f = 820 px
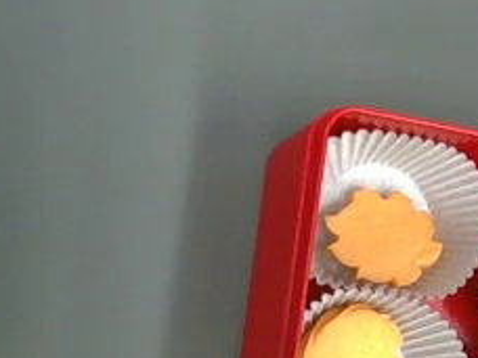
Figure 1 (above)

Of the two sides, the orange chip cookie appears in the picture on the right.
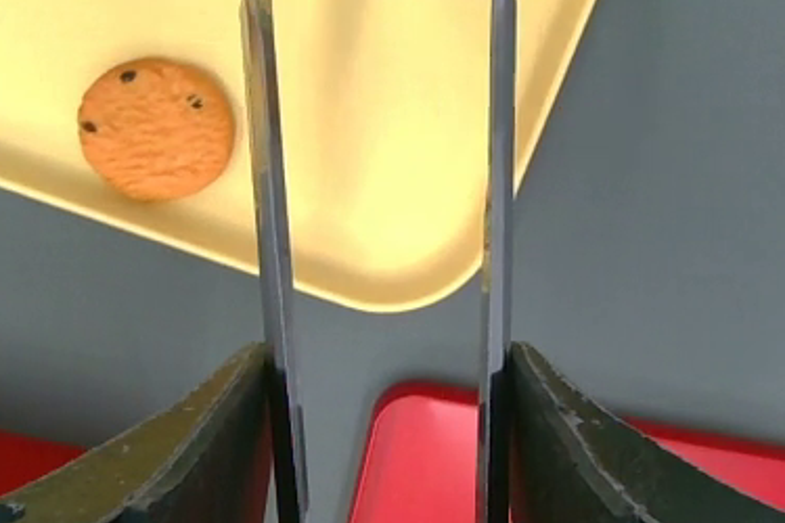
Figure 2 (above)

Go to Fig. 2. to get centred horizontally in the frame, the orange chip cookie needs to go right.
